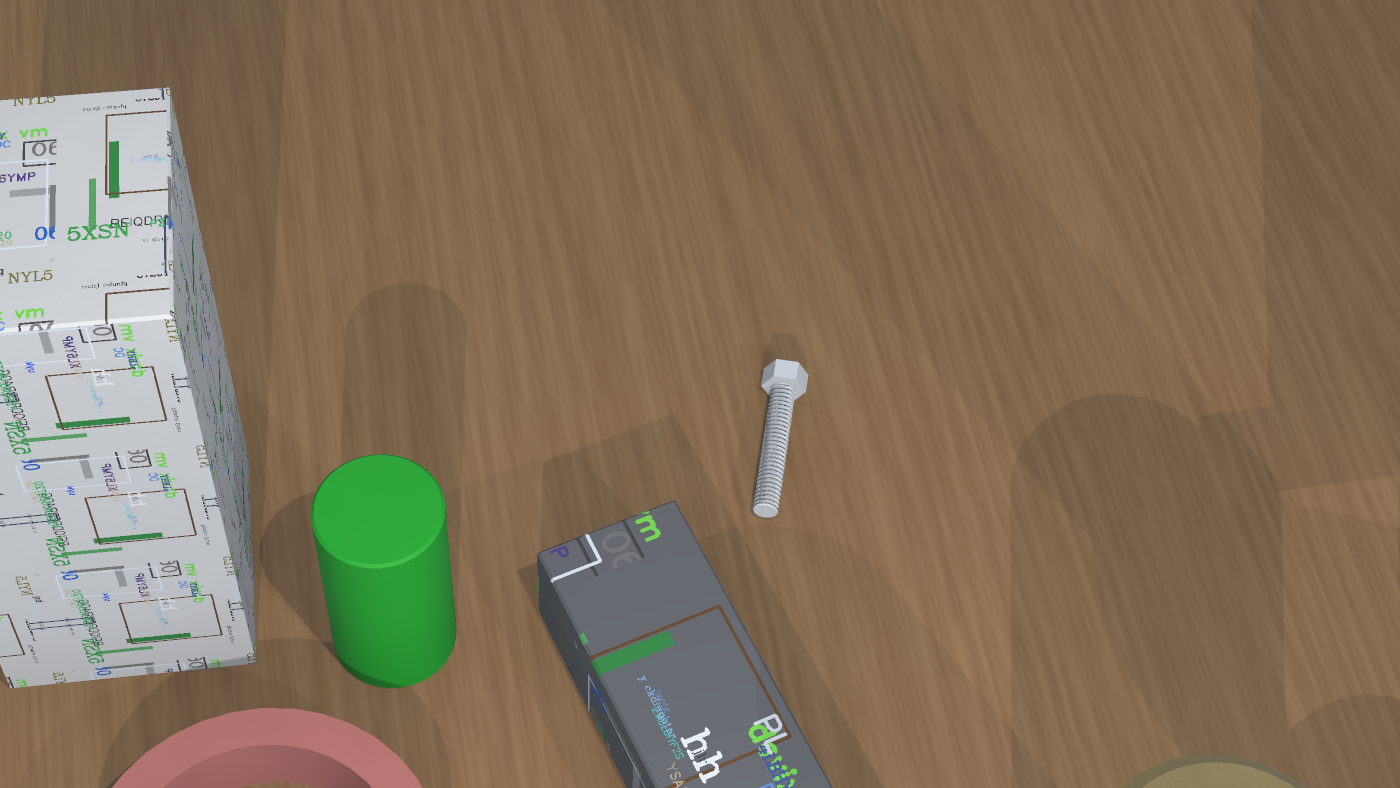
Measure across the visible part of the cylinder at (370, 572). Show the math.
Actual size ≈ 3.6 cm
Edges: (322, 581), (449, 560)
Size in pixels = √((449 − 322)² + (581 − 560)²) = 129 px
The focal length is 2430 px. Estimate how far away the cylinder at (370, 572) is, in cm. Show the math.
Depth = focal length × actual size ÷ size in pixels = 2430 × 3.6 ÷ 129 = 67.8 cm
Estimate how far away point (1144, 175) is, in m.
0.838
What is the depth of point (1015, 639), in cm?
73.3
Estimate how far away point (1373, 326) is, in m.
0.805
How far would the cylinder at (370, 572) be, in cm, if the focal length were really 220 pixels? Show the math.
Depth = focal length × actual size ÷ size in pixels = 220 × 3.6 ÷ 129 = 6.1 cm
